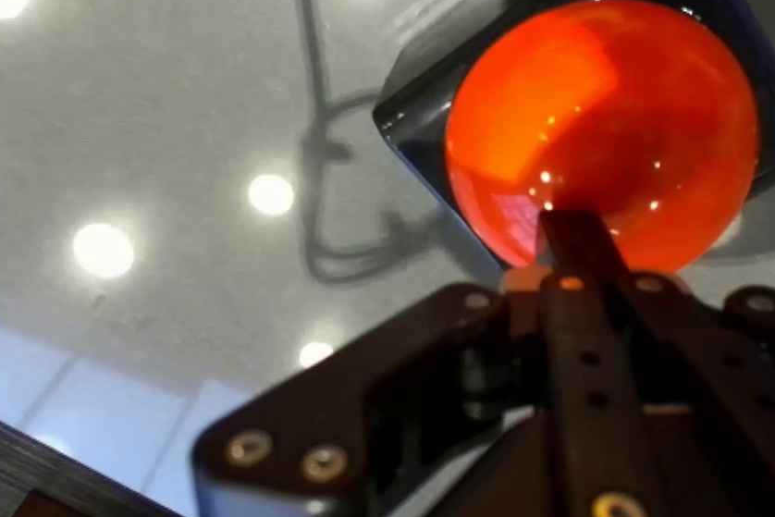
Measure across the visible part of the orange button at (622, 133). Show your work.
Actual size ≈ 8.6 cm
Endpoints: (446, 127), (758, 138)
Apparent size = sqrt((758 - 446)^2 + (138 - 127)^2) = 312 px
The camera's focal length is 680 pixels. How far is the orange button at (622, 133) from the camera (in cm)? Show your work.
Depth = focal length * actual size / apparent size = 680 * 8.6 / 312 = 18.7 cm
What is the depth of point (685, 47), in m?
0.18
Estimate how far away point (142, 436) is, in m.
0.39
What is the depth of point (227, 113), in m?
0.30
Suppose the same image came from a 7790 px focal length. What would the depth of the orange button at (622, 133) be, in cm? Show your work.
Depth = focal length * actual size / apparent size = 7790 * 8.6 / 312 = 214.7 cm
